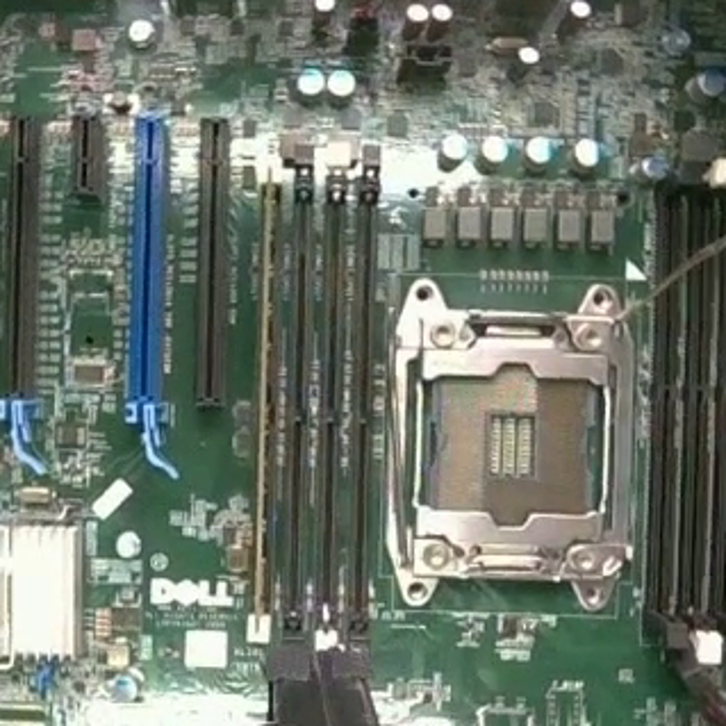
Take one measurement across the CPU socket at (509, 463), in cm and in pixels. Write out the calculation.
True size ≈ 8.4 cm
Edge pixels: (506, 580), (515, 313)
Size in the image = √((515 − 506)² + (580 − 313)²) = 267 px
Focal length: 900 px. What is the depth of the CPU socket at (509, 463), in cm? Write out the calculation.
Distance from the camera = focal length × true size ÷ size in the image = 900 × 8.4 ÷ 267 = 28.3 cm
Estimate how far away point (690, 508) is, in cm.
28.1
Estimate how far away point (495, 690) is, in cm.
28.7
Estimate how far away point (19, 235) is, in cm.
28.5
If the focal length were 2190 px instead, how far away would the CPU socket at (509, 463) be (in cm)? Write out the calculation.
Distance from the camera = focal length × true size ÷ size in the image = 2190 × 8.4 ÷ 267 = 68.9 cm
